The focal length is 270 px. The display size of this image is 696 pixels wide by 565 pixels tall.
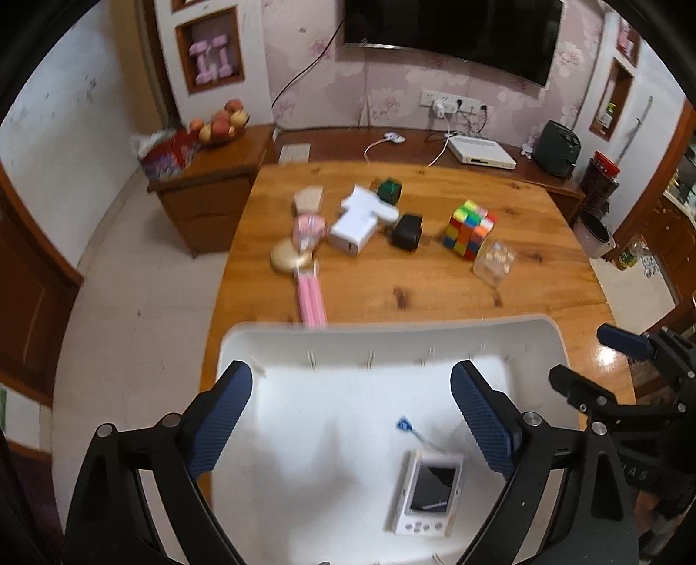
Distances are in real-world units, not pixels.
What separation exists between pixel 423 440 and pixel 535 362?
0.147 m

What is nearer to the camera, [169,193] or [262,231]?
[262,231]

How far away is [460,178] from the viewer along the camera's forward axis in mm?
471

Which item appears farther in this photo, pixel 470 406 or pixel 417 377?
pixel 417 377

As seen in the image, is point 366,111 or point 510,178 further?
point 366,111

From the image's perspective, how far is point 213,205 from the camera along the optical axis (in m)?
0.925

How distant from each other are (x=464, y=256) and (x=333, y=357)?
23.6 centimetres

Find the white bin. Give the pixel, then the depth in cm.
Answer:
[391, 334], 21.5 cm

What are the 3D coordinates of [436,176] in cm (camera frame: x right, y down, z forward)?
(16.9, -22.2, 46.8)

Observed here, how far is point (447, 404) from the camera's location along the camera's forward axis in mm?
250

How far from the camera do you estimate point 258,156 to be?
81.9cm

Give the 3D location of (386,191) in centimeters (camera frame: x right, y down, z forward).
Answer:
(5.5, -14.8, 37.8)

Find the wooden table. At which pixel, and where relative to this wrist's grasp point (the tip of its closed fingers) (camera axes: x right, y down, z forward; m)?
(534, 217), offset (0.370, -0.181, 0.294)

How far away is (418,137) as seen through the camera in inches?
44.58

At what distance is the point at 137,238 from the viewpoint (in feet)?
4.164

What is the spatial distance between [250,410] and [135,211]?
2005 mm

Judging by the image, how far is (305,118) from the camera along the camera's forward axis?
1.120m

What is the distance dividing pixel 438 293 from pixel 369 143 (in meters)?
1.002

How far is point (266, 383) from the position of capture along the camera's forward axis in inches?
10.17
